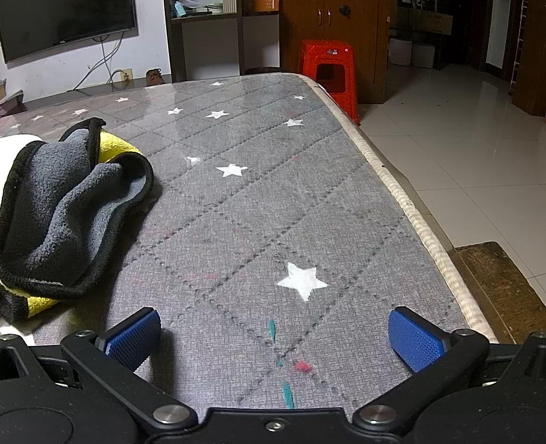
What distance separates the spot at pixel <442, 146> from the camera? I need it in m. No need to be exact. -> It's roughly 1.9 m from the lens.
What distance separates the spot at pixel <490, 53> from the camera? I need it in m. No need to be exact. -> It's roughly 3.6 m from the lens.
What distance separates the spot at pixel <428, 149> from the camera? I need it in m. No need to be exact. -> It's roughly 1.8 m from the lens.
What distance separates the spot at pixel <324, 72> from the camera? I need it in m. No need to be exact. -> It's roughly 1.9 m from the lens.
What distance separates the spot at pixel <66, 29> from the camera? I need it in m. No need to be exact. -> It's roughly 1.7 m from the lens.
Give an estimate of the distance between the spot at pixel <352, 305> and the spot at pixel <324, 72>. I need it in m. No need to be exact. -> About 2.0 m apart.
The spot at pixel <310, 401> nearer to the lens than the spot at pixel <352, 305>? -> Yes.
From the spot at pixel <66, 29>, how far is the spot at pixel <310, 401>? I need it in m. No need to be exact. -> Around 2.5 m.
